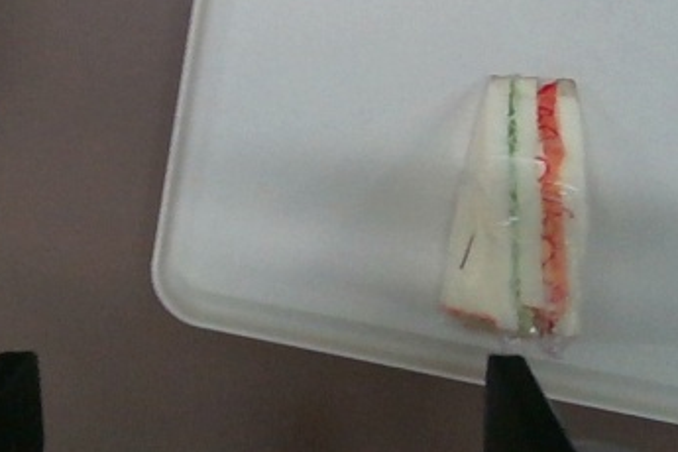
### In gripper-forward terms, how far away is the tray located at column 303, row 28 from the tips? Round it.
11 in.

